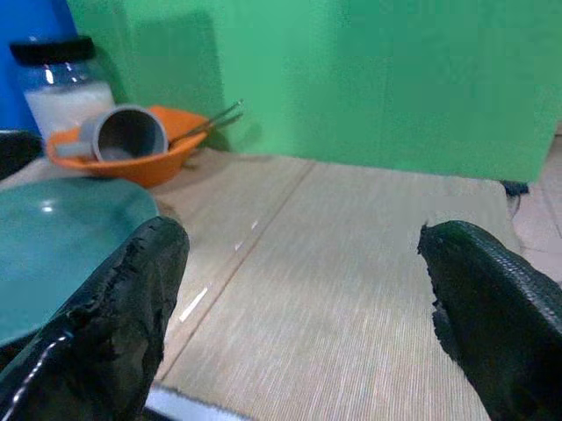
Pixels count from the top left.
Which one is more distant from the lens: the surface at <529, 282> or the surface at <412, 278>?
Answer:
The surface at <412, 278>.
checking depth order, the surface at <153, 97> or the surface at <280, 86> nearer the camera?
Answer:
The surface at <280, 86>.
Depth estimate for the surface at <75, 82>, please. Roughly is fine. Write numbers in words.
Answer:
Four hundred ninety-nine millimetres.
Could you estimate how far the surface at <312, 146> is from the camera? Roughly is fine. Write numbers in words.
Answer:
Four hundred seventy-nine millimetres.
camera to the surface at <128, 389> distance pls
Roughly is fine. Write numbers in words.
Answer:
Sixty-seven millimetres.
How long would a straight line from the surface at <153, 97> to the surface at <529, 282> be? Roughly is fine. Write numbers in words.
Answer:
Five hundred fifty-three millimetres.
How far apart, point to point, are the surface at <280, 86> and the surface at <128, 389>? Roughly is fine. Write numbers in words.
Answer:
Four hundred thirty-one millimetres.
